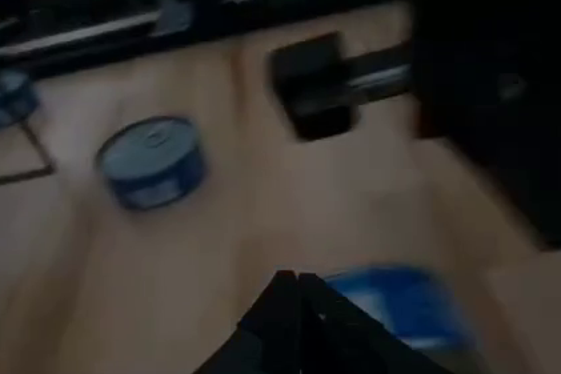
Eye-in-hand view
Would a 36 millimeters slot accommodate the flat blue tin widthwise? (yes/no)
no

